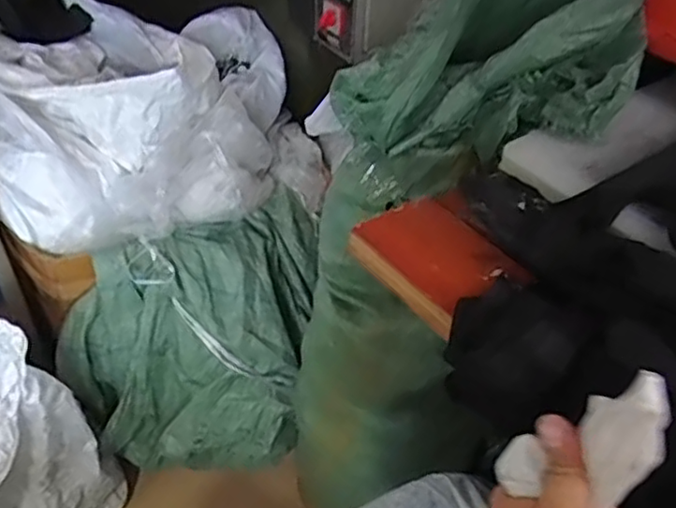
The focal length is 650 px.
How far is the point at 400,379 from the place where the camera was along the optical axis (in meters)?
1.08

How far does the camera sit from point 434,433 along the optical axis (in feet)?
3.70

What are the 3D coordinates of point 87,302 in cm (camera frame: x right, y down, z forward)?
(-48.9, 9.5, 130.1)

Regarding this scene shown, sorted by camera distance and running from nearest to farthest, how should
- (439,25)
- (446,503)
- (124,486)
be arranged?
(446,503)
(439,25)
(124,486)

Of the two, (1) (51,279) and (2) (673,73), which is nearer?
(2) (673,73)

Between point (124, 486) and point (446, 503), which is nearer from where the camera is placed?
point (446, 503)

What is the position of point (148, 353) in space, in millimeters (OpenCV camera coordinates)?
(-391, 207, 1365)

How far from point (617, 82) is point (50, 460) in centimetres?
117.4

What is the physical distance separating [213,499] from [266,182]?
2.592 ft

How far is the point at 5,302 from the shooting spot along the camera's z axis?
1358mm

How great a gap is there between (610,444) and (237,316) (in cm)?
108.0

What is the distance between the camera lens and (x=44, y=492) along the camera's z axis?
133.0 cm

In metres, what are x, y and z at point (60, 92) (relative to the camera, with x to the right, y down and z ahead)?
(-0.515, -0.300, 1.251)

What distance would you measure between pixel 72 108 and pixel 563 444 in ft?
3.88

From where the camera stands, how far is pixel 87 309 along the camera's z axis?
130.4 centimetres

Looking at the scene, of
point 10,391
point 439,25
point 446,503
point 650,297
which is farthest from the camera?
point 10,391

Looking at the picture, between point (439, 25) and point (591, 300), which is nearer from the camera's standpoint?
point (591, 300)

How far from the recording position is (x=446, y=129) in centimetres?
89.3

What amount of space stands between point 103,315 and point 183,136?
390 mm

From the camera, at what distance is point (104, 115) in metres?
1.27

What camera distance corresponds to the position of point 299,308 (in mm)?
1471

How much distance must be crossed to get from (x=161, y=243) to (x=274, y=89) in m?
0.48

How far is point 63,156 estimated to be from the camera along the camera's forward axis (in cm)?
126.6
